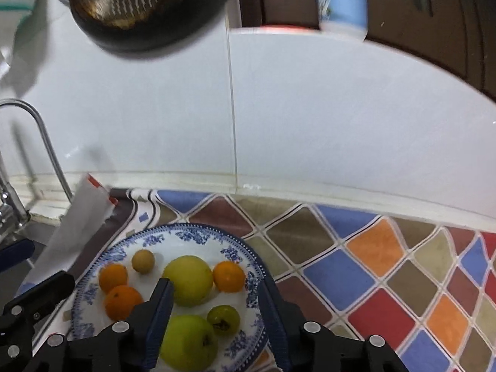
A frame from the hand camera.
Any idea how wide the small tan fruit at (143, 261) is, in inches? Probably around 1.1 in.
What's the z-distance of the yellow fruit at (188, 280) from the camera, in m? Roughly 0.203 m from the viewpoint.
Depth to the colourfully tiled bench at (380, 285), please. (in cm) The camera is 21.2 cm from the colourfully tiled bench at (380, 285).
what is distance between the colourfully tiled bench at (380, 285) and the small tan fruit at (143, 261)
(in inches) About 11.0 in, straight-line.
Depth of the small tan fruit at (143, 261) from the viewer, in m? Around 0.247 m.
